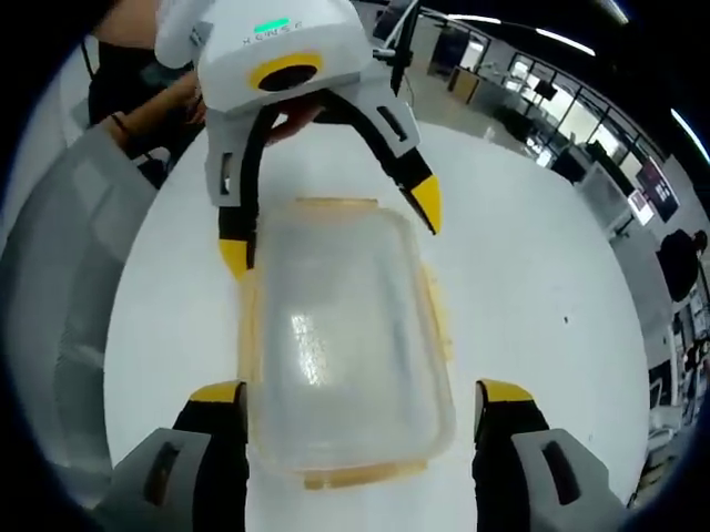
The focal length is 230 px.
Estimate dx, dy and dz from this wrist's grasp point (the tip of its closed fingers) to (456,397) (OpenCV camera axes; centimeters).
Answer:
(7.7, 5.6, 5.1)

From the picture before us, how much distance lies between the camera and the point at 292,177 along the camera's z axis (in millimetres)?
280

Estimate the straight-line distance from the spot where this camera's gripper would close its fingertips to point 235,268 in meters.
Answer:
0.120

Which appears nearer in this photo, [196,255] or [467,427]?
[467,427]

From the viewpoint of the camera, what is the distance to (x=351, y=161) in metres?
0.319

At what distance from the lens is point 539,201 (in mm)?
406

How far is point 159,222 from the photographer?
0.703ft

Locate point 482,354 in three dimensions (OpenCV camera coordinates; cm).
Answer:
(12.4, 8.1, 20.3)

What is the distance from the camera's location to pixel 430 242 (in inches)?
10.34

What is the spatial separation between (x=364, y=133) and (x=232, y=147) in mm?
80

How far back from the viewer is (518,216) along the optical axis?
0.341m

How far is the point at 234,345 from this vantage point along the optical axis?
17.1cm

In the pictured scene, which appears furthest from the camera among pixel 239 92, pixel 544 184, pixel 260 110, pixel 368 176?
pixel 544 184

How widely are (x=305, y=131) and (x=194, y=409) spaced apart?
42.1cm

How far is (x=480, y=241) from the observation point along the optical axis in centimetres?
28.3

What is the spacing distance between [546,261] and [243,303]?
43.0cm

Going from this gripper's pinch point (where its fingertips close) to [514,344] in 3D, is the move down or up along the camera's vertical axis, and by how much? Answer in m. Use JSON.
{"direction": "down", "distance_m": 0.024}

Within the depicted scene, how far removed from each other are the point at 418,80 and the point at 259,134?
5264mm

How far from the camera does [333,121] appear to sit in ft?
1.236

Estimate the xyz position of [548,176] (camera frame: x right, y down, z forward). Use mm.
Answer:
(621, -318, 532)

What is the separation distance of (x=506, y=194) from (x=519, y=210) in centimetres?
4.1

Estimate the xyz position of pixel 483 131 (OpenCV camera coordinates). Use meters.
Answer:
(1.829, -2.099, 2.636)

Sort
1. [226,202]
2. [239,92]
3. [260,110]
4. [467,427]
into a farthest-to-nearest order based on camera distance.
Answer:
[467,427] > [226,202] > [260,110] > [239,92]

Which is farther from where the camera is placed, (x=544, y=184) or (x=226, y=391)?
(x=544, y=184)

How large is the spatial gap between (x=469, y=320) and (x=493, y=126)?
14.164ft

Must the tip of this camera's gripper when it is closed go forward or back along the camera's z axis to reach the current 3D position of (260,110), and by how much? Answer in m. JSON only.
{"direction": "back", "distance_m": 0.029}

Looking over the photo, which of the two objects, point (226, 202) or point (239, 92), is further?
point (226, 202)
